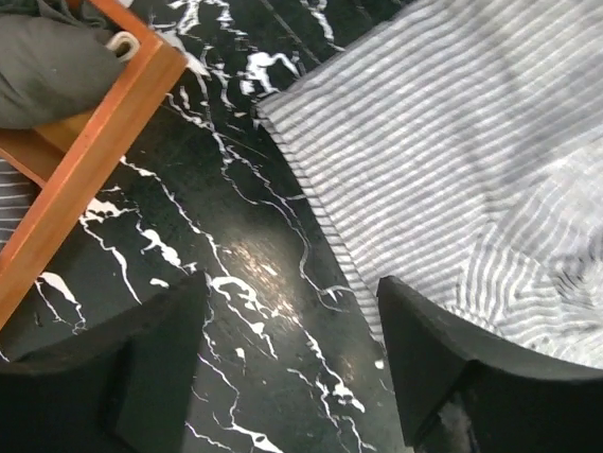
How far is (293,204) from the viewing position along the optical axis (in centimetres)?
24.6

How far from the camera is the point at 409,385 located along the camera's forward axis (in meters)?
0.112

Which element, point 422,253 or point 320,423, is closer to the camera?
point 422,253

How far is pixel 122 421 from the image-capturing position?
7.5 centimetres

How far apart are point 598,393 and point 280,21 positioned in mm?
225

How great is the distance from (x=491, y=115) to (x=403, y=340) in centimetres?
16.7

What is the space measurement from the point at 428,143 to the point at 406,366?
15.5cm

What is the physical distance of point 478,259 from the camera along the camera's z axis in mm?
251

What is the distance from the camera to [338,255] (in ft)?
0.826

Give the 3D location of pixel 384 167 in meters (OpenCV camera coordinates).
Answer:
(0.048, -0.034, 0.239)

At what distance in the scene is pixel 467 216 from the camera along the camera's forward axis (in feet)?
0.805

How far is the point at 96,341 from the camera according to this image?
82mm

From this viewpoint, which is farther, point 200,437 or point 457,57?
point 200,437

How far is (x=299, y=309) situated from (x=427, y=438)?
0.166 meters

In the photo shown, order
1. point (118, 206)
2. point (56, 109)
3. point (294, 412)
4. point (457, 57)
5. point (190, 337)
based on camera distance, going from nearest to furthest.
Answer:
point (190, 337) → point (56, 109) → point (457, 57) → point (118, 206) → point (294, 412)

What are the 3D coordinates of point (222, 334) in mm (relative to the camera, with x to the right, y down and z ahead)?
(-51, 69, 264)

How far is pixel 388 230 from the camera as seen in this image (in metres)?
0.247

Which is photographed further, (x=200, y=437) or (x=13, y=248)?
(x=200, y=437)

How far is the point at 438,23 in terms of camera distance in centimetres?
22.2

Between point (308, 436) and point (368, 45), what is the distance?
25.0 cm

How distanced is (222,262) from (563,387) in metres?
0.220

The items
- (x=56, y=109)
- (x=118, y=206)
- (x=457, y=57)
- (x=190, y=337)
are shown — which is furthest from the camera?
(x=118, y=206)

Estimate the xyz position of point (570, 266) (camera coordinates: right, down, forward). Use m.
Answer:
(0.162, 0.024, 0.246)
